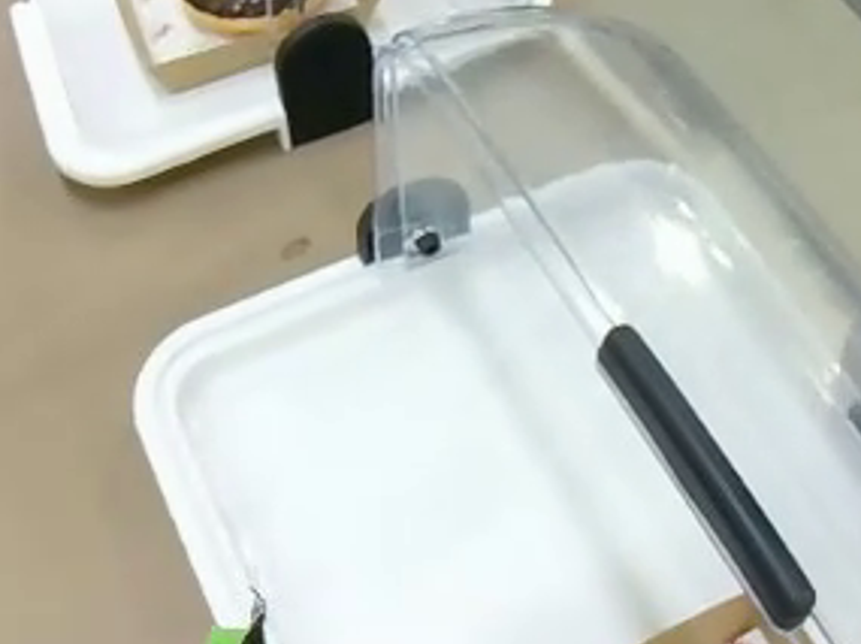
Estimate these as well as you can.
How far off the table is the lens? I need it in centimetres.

44.5

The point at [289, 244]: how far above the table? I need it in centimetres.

0.0

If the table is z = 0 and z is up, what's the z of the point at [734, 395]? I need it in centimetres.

18.7

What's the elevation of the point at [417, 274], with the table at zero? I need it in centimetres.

2.1

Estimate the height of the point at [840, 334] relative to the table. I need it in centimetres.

16.9

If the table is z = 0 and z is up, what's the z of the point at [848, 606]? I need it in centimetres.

18.9

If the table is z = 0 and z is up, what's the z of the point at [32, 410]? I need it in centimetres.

0.0

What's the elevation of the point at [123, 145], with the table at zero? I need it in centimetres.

1.8

